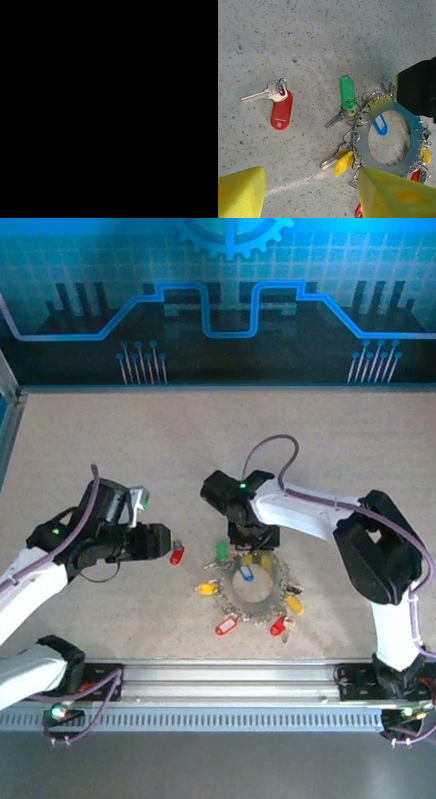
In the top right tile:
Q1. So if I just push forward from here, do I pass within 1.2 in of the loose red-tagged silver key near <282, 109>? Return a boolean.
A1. false

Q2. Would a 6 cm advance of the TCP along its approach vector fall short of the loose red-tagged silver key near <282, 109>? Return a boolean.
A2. true

